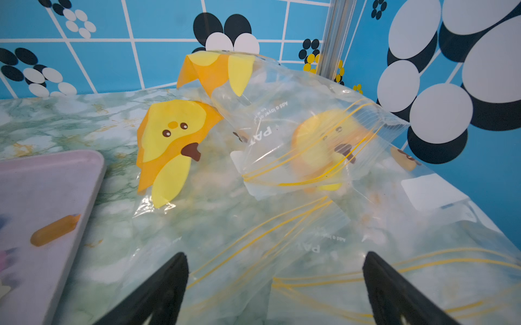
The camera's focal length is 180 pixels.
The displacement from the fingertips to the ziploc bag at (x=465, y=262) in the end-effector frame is 19 cm to the right, 8 cm down and 6 cm forward.
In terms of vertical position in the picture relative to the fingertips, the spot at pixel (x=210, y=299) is further down.
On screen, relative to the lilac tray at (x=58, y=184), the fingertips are lower.
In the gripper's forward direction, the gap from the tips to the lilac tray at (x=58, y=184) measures 9 cm.
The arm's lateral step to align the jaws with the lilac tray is 22 cm to the left.
